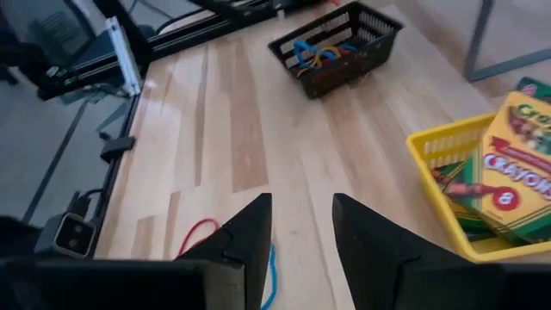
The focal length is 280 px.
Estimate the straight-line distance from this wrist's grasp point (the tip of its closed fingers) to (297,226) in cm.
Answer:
18.8

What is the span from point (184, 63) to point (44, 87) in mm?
350

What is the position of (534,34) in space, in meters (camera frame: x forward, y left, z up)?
(0.351, -0.327, 0.154)

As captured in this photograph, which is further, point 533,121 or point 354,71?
point 354,71

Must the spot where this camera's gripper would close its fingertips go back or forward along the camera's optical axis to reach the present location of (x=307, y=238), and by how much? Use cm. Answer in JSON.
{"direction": "forward", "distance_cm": 16.9}

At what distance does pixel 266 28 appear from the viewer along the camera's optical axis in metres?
0.563

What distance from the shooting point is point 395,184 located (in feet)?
0.936

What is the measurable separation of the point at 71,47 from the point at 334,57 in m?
2.013

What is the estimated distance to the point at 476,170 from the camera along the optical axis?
0.702ft

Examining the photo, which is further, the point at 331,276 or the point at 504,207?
the point at 331,276

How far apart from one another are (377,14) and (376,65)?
0.229ft

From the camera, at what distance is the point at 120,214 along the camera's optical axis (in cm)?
37.0

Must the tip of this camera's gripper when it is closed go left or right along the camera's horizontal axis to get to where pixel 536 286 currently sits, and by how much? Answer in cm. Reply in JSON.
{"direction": "right", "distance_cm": 2.2}

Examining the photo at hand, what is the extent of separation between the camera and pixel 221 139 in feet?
1.318

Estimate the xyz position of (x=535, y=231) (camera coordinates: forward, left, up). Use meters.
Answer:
(0.199, -0.187, -0.054)

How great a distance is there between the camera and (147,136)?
1.502ft

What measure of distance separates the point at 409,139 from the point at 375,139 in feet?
0.263

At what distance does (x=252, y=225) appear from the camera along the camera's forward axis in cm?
7.6

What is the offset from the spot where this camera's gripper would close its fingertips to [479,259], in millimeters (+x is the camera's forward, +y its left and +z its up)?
(67, -119, -47)

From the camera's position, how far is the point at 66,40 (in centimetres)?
174.3

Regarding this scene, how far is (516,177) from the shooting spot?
205 mm

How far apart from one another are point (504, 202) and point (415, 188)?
0.078 metres

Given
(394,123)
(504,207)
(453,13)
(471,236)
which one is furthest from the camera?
(453,13)

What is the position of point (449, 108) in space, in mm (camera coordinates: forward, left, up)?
(321, -202, 55)

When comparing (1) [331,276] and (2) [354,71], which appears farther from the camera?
(2) [354,71]

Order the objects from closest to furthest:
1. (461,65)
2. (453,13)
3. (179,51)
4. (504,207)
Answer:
1. (504,207)
2. (461,65)
3. (453,13)
4. (179,51)

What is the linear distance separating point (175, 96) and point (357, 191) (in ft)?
1.233
